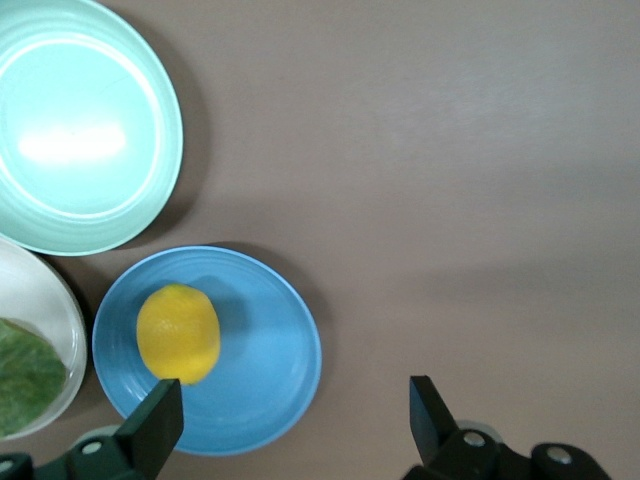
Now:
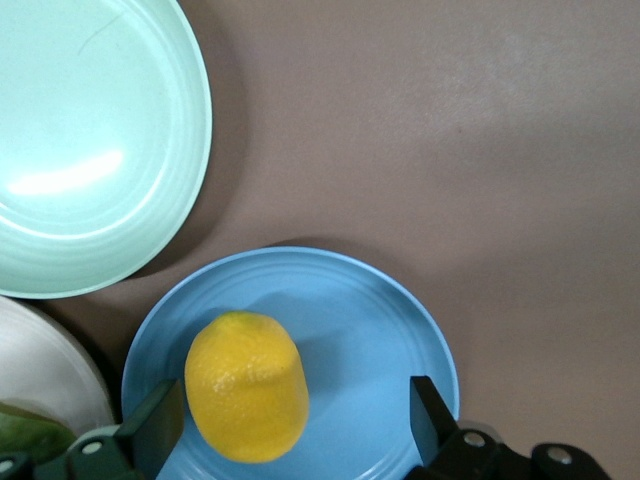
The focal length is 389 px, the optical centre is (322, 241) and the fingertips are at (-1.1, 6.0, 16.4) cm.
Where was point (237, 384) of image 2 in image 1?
[168, 330]
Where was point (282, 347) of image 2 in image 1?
[203, 311]
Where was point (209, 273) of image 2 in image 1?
[165, 256]
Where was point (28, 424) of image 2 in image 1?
[24, 338]
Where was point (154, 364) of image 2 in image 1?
[119, 310]
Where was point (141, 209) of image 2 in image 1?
[126, 205]
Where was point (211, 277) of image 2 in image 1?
[166, 259]
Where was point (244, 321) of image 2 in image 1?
[181, 291]
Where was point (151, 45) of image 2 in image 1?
[149, 96]
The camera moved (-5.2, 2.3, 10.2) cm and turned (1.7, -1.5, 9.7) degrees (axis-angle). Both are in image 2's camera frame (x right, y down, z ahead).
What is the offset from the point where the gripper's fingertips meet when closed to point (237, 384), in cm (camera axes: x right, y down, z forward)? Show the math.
Match in image 1: (168, 330)
Lens distortion: small
Without the rotation = (168, 330) rotated by (-1.7, 1.5, -9.7) degrees = (196, 365)
Shift in x = 196 - 237 = -41 px
Pixels from centre = 196 - 322 = -126 px
Depth = (focal length * move right - pixels from centre * move ahead) / shift = (389 * (-5.2) - (-126) * 10.2) / (-41) = (-2022.8 - (-1285.2)) / (-41) = -737.6 / (-41) = 18.0 cm
Right of the camera = (x - centre x) * depth / focal length = (237 - 322) * 18.0 / 389 = -3.9 cm
Down from the camera = (y - centre y) * depth / focal length = (384 - 241) * 18.0 / 389 = 6.6 cm
From the fingertips = (right, down, depth) - fingertips = (-3.9, 6.6, 18.0) - (-1.1, 6.0, 16.4) = (-2.8, 0.6, 1.6) cm
Between the fingers? maybe
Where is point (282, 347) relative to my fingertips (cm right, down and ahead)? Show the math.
Match in image 1: (203, 311)
Lens distortion: small
Without the rotation = (203, 311) rotated by (-1.7, 1.5, -9.7) degrees = (228, 341)
Shift in x = 228 - 282 = -54 px
Pixels from centre = 228 - 322 = -94 px
Depth = (focal length * move right - pixels from centre * move ahead) / shift = (389 * (-5.2) - (-94) * 10.2) / (-54) = (-2022.8 - (-958.8)) / (-54) = -1064 / (-54) = 19.7 cm
Right of the camera = (x - centre x) * depth / focal length = (282 - 322) * 19.7 / 389 = -2.0 cm
Down from the camera = (y - centre y) * depth / focal length = (347 - 241) * 19.7 / 389 = 5.4 cm
From the fingertips = (right, down, depth) - fingertips = (-2.0, 5.4, 19.7) - (-1.1, 6.0, 16.4) = (-0.9, -0.6, 3.3) cm
Between the fingers? no
